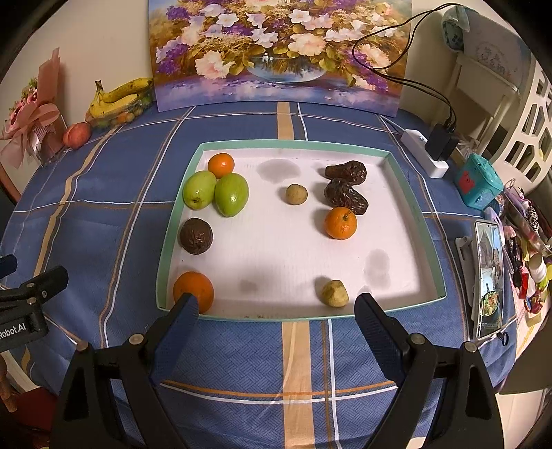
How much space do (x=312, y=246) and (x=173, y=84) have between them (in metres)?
0.462

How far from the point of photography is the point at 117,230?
0.226 meters

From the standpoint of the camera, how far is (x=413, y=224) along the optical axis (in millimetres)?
231

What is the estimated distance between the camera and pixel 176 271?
20.0cm

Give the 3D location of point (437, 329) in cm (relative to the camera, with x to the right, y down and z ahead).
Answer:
(18.6, 10.6, 17.3)

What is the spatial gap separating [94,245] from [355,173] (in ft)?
1.192

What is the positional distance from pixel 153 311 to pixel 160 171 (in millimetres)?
208

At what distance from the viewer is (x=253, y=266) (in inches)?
8.23

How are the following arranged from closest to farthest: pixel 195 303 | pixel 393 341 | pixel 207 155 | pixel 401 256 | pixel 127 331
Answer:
pixel 393 341 < pixel 195 303 < pixel 127 331 < pixel 401 256 < pixel 207 155

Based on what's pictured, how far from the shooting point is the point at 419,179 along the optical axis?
0.283m

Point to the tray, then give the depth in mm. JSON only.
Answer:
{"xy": [293, 144], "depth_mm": 276}

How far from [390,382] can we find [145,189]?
1.264ft

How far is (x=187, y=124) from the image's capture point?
0.342 meters

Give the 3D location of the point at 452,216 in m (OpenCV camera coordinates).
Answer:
(0.288, -0.034, 0.254)

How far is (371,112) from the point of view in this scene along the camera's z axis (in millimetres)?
404

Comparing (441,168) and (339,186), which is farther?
(441,168)

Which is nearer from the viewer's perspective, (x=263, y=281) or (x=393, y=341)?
(x=393, y=341)

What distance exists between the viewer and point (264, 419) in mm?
132
